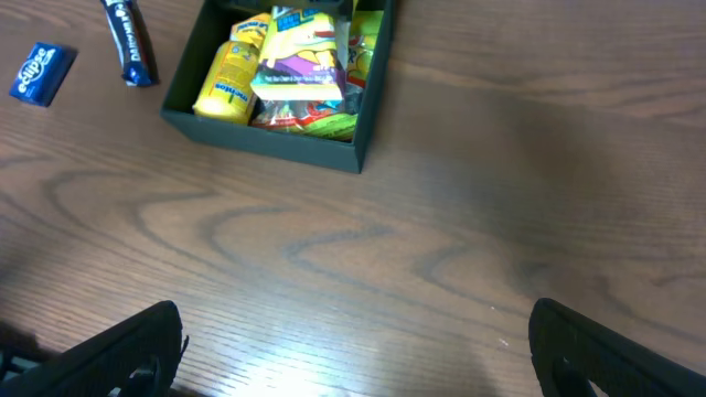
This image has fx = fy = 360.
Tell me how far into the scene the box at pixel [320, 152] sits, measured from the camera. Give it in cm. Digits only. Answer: 35.4
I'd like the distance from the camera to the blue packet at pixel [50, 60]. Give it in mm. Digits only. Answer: 439
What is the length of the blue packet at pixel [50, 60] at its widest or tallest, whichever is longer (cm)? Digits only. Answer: 8.0
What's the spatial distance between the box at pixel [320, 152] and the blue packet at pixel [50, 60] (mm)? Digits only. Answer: 374
